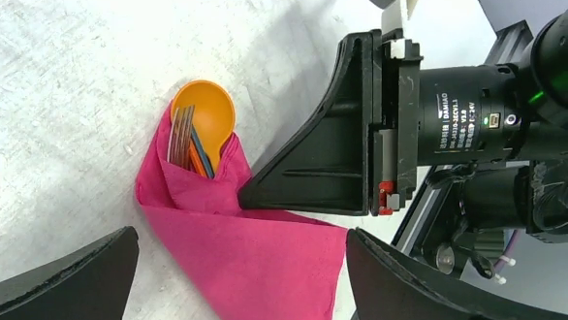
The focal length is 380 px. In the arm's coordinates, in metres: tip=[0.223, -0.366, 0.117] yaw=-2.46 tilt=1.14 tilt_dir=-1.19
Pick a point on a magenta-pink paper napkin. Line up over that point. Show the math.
Magenta-pink paper napkin: at (265, 267)
Where the gripper would land: (171, 240)
Offset right in the image ≈ 0.048 m
Offset up in the image ≈ -0.015 m
Image right, in the arm's axes = (cos(yaw), sin(yaw)) = (cos(-2.46), sin(-2.46)) = (-0.777, -0.630)
Image up, in the arm's axes = (-sin(yaw), cos(yaw)) = (0.630, -0.777)
Move = offset right × image right + offset up × image up = 0.048 × (-0.777, -0.630) + (-0.015) × (0.630, -0.777) = (-0.047, -0.019) m
Target = tip + move = (0.223, -0.366) + (-0.047, -0.019) = (0.176, -0.385) m
Length of the move = √((-0.047)² + (-0.019)²) = 0.051 m
Lined up before moving (within 0.02 m)? 0.051 ≥ 0.02, so no
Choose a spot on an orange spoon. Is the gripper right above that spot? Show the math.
Orange spoon: at (213, 116)
Where the gripper would land: (171, 240)
Offset right in the image ≈ 0.026 m
Offset up in the image ≈ 0.081 m
Image right, in the arm's axes = (cos(yaw), sin(yaw)) = (cos(-2.46), sin(-2.46)) = (-0.777, -0.630)
Image up, in the arm's axes = (-sin(yaw), cos(yaw)) = (0.630, -0.777)
Move = offset right × image right + offset up × image up = 0.026 × (-0.777, -0.630) + 0.081 × (0.630, -0.777) = (0.031, -0.079) m
Target = tip + move = (0.223, -0.366) + (0.031, -0.079) = (0.254, -0.445) m
Length of the move = √(0.031² + (-0.079)²) = 0.085 m
Lined up (within 0.02 m)? 0.085 ≥ 0.02, so no
